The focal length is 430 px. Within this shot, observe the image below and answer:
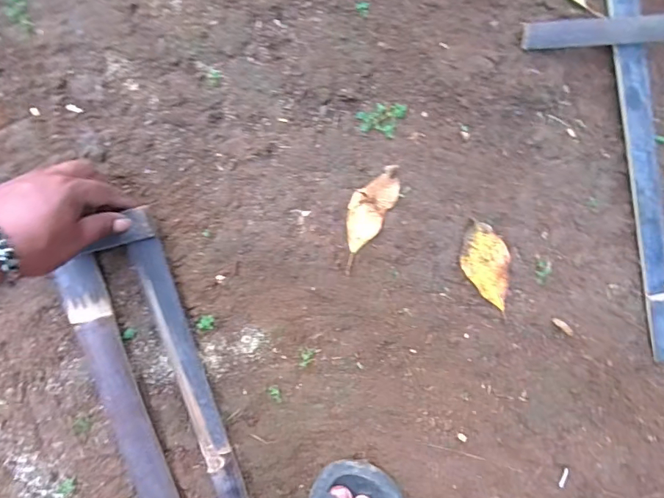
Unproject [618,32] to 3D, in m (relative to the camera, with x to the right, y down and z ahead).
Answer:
(0.286, -0.215, 0.413)

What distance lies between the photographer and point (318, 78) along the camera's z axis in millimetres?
438

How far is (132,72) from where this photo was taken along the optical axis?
17.14 inches

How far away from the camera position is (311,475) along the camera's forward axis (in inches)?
19.86

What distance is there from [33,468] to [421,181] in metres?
0.53

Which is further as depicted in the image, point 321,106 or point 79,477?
point 79,477

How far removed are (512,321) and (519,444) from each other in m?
0.15

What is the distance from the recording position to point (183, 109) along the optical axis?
44.2cm

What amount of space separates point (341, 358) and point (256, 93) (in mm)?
299

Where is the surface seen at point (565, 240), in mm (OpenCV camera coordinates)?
(268, -10, 478)

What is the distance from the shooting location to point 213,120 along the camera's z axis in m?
0.45

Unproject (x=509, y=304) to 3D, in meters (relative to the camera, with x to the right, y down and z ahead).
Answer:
(0.204, 0.064, 0.481)

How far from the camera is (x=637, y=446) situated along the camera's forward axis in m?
0.52

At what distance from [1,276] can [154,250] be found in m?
0.14

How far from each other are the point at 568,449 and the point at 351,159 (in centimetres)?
43.7

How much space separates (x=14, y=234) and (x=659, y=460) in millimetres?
737

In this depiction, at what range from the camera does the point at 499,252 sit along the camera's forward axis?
0.46 m

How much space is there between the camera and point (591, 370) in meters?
0.49

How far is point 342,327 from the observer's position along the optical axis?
1.578 feet

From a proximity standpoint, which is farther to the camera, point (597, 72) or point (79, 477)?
point (79, 477)
